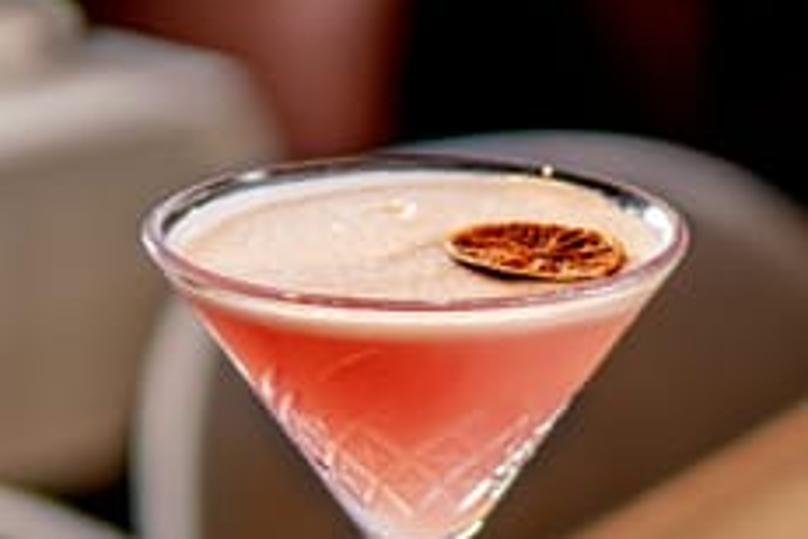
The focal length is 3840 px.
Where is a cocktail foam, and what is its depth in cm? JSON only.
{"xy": [397, 232], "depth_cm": 78.3}
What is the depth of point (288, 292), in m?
0.737
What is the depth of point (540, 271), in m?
0.756
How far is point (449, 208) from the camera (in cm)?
80.1
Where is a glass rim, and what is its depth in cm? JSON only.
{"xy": [407, 162], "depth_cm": 82.4}
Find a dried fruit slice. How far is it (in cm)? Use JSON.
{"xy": [536, 250], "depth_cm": 76.7}
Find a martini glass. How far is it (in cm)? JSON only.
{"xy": [410, 491], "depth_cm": 78.9}
